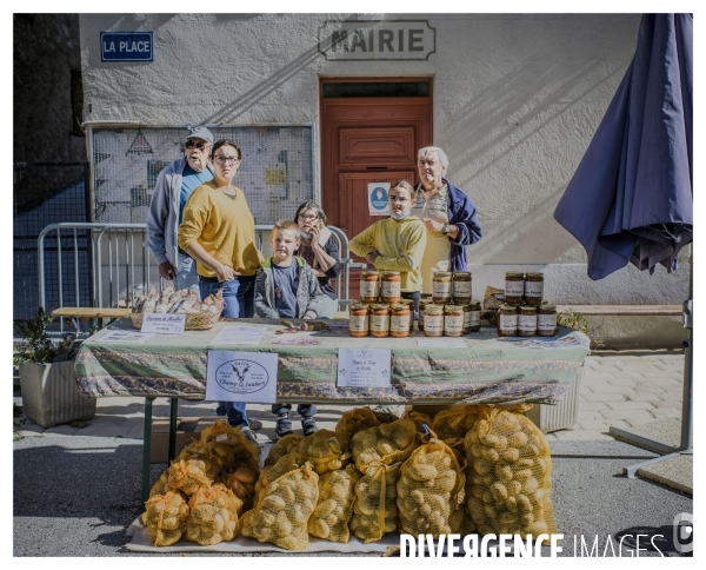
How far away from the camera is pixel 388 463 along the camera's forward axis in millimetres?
3725

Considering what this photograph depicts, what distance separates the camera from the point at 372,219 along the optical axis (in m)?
8.24

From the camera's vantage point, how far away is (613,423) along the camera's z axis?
5.63m

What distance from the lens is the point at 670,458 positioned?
15.5ft

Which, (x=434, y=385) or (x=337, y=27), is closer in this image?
(x=434, y=385)

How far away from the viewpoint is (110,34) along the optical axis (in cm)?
780

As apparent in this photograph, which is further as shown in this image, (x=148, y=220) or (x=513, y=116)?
(x=513, y=116)

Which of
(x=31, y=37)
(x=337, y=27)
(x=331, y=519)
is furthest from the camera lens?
(x=31, y=37)

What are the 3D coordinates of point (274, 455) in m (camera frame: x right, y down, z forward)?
(-0.44, 0.96, 4.06)

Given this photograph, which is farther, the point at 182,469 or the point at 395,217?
the point at 395,217

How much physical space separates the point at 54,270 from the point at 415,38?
6969mm

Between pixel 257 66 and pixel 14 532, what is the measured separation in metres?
5.51

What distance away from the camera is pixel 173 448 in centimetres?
429

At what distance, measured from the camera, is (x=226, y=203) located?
499 cm

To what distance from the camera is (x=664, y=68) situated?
12.7ft

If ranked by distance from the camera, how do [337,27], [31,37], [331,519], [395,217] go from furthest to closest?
[31,37] > [337,27] > [395,217] > [331,519]

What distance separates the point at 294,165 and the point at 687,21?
4.74 meters

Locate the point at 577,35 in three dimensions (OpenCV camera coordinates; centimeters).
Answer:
(245, -272, 784)

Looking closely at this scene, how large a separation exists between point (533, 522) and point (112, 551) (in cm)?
212

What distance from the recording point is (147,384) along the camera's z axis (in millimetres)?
3717

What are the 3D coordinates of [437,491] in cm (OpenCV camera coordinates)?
(42, 103, 358)

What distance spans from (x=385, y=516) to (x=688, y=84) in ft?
9.31

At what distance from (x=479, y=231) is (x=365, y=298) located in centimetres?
159
